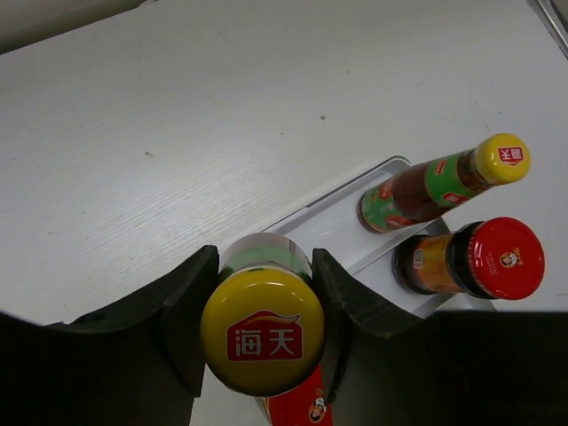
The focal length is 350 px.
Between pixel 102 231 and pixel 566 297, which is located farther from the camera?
pixel 566 297

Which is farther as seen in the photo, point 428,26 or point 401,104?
point 428,26

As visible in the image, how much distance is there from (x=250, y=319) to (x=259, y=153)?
0.329 meters

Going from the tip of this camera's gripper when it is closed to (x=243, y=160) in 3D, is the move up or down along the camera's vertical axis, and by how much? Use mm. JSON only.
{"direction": "up", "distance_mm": 80}

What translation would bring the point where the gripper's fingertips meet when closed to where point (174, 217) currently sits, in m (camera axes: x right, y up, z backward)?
(-0.104, 0.015, -0.222)

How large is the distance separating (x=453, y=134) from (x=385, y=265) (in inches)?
7.95

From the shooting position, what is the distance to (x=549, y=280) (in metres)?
0.436

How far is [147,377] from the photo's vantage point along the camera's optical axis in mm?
74

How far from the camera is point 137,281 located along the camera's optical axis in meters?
0.354

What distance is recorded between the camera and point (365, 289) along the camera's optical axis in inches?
3.80

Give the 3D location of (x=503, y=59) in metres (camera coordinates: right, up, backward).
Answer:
(0.319, 0.221, -0.486)

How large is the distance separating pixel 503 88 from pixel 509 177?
0.341 m

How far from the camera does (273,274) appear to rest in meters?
0.089

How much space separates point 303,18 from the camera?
442 millimetres

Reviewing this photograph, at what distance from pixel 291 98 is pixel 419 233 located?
22.1 cm

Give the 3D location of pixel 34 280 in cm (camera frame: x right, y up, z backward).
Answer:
(-23.8, -6.3, -33.8)

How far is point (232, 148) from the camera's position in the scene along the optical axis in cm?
39.6

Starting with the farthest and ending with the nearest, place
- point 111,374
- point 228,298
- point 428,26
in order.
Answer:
1. point 428,26
2. point 228,298
3. point 111,374

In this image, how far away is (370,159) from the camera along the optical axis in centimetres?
42.4

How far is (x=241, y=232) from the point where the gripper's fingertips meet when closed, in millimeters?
234

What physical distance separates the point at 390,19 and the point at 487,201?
274 mm

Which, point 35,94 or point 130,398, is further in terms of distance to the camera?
point 35,94

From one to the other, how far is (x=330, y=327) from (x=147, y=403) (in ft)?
0.156

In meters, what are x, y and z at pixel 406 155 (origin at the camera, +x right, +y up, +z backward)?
(0.161, 0.076, -0.433)

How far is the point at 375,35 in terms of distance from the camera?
0.457 m

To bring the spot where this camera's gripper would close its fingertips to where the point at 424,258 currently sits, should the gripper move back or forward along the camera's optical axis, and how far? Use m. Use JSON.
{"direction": "forward", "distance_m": 0.191}

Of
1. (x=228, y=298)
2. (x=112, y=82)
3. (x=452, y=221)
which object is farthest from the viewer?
(x=452, y=221)
